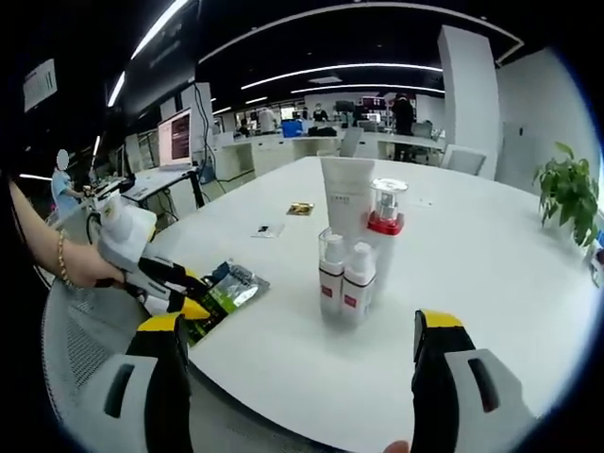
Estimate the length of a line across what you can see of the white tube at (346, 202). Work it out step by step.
Physical size ≈ 5.1 cm
Edges: (327, 202), (371, 202)
Apparent size = 371 − 327 = 44 px
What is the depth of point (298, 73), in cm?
403.6
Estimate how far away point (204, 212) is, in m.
0.615
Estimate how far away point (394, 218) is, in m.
0.192
